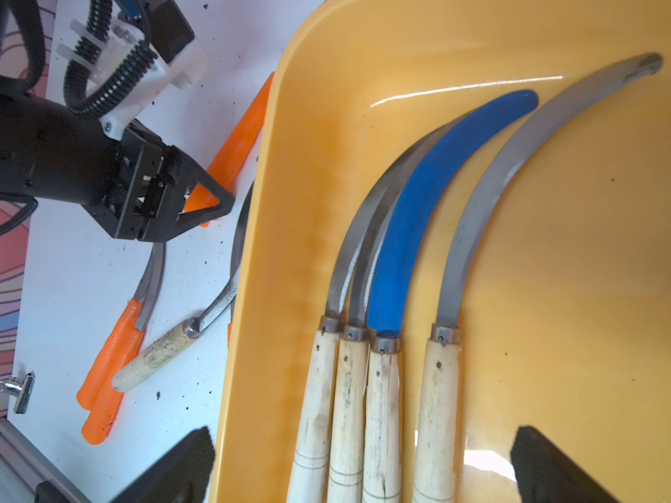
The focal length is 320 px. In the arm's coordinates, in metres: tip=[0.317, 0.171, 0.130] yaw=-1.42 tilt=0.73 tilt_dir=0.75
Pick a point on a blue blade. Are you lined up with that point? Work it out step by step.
Blue blade: at (422, 203)
Where the gripper would land if it went straight down: (443, 382)
Gap right in the picture ~ -0.013 m
Gap up in the picture ~ 0.100 m
Picture right, in the arm's axes = (cos(yaw), sin(yaw)) = (cos(-1.42), sin(-1.42)) = (0.150, -0.989)
Picture up, in the arm's axes = (-sin(yaw), cos(yaw)) = (0.989, 0.150)
Move = gap right * picture right + gap up * picture up = -0.013 * (0.150, -0.989) + 0.100 * (0.989, 0.150) = (0.097, 0.028) m
Target = tip + move = (0.317, 0.171) + (0.097, 0.028) = (0.414, 0.199) m
Distance to move = sqrt(0.097**2 + 0.028**2) = 0.101 m
Lined up (within 0.02 m)? 0.101 >= 0.02, so no
